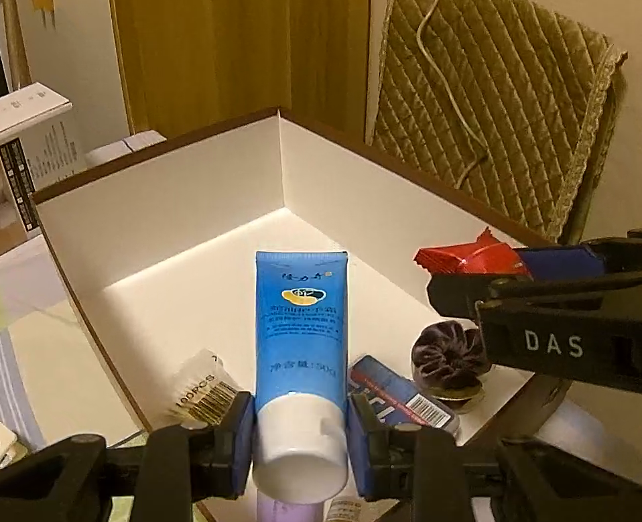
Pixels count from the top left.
Looking through the camera, the blue tube at [301, 326] is about 170 millimetres away.
A string stretched from the blue tube at [301, 326] to the white-lined box at [153, 232] would measure 300 millimetres.
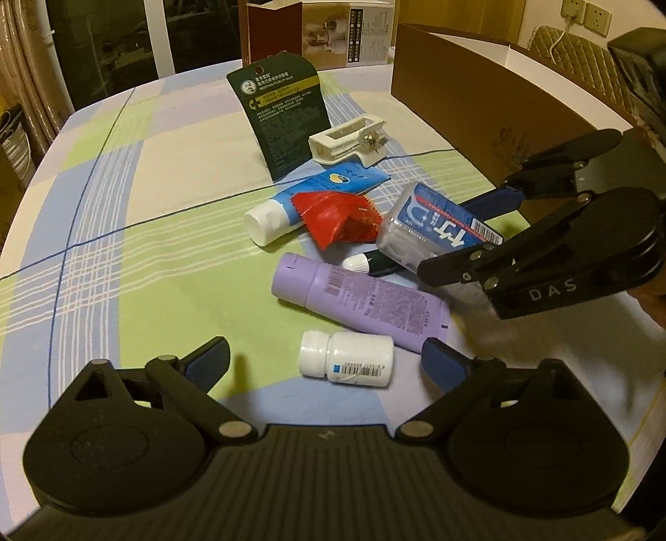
Looking through the camera, the white pill bottle at [345, 357] is about 147 millimetres away.
A string stretched from the purple tube at [362, 300] to the small dark tube at [366, 264] would measure 31 millimetres.
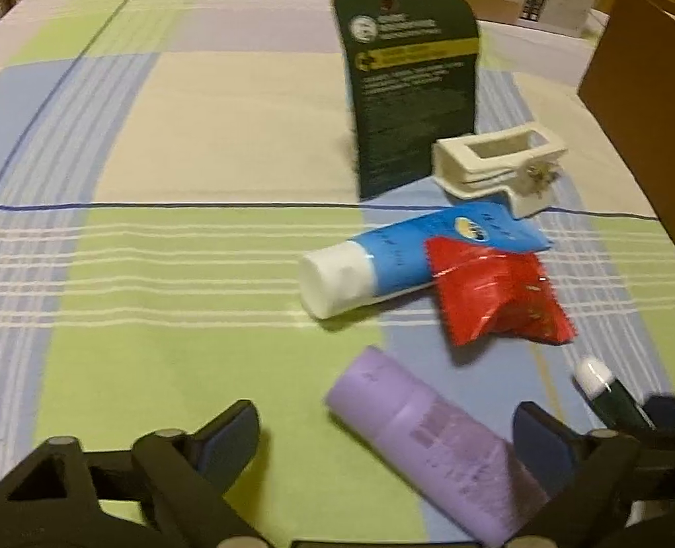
Looking through the camera, the red packet at [494, 295] is about 188 millimetres away.
A string stretched from the lilac tube at [432, 450] to the dark green card at [412, 86] would measure 181 millimetres.
